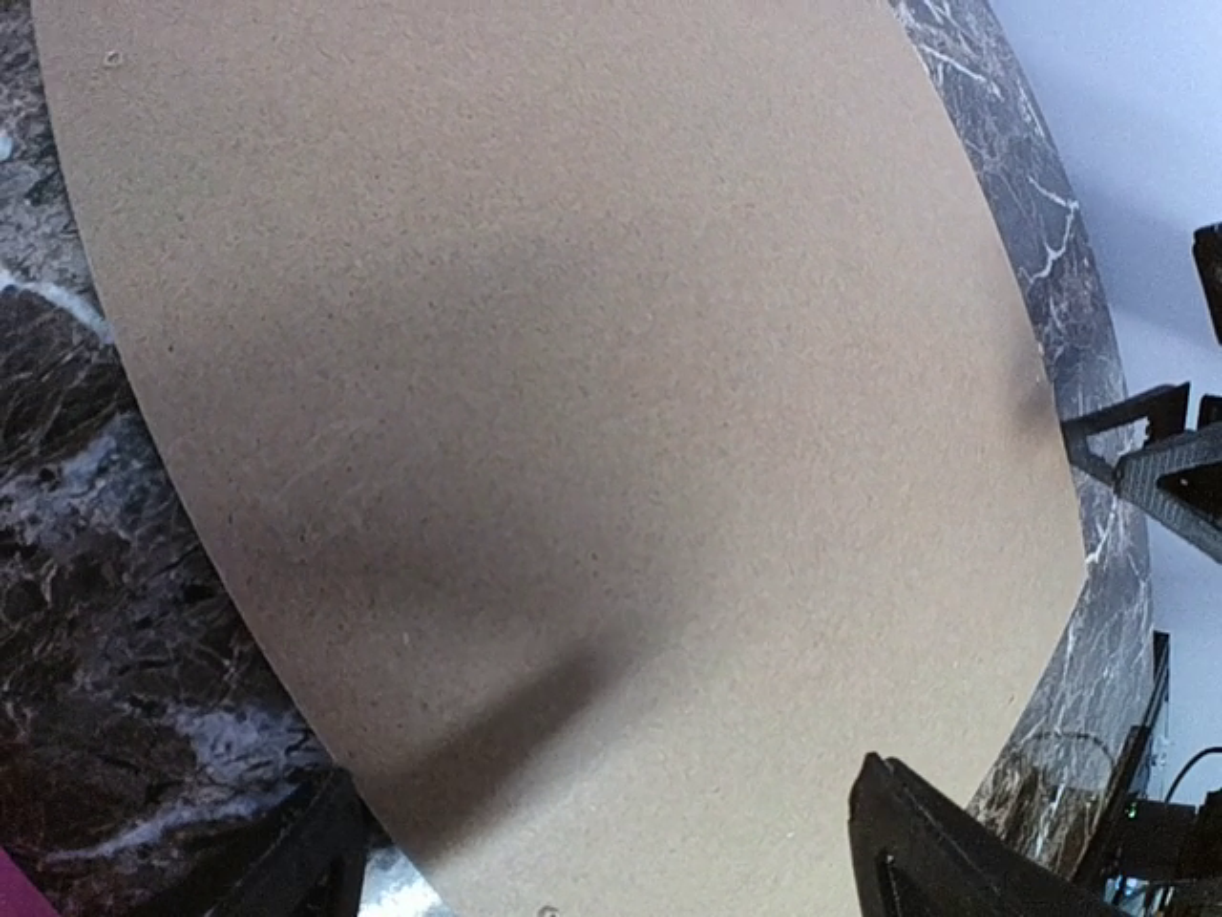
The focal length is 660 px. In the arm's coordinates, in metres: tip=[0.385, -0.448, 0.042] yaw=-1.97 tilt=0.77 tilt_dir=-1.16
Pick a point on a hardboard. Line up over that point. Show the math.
Hardboard: at (579, 348)
Going straight down, the gripper lands at: (539, 767)
Gap right in the picture ≈ 0.008 m
Gap up in the picture ≈ 0.078 m
Picture right, in the arm's axes = (cos(yaw), sin(yaw)) = (cos(-1.97), sin(-1.97)) = (-0.389, -0.921)
Picture up, in the arm's axes = (-sin(yaw), cos(yaw)) = (0.921, -0.389)
Move = gap right * picture right + gap up * picture up = 0.008 * (-0.389, -0.921) + 0.078 * (0.921, -0.389) = (0.069, -0.038) m
New position = tip + move = (0.385, -0.448) + (0.069, -0.038) = (0.454, -0.486) m
Length of the move = sqrt(0.069^2 + (-0.038)^2) = 0.079 m
Lined up already (within 0.02 m)? 0.079 >= 0.02, so no
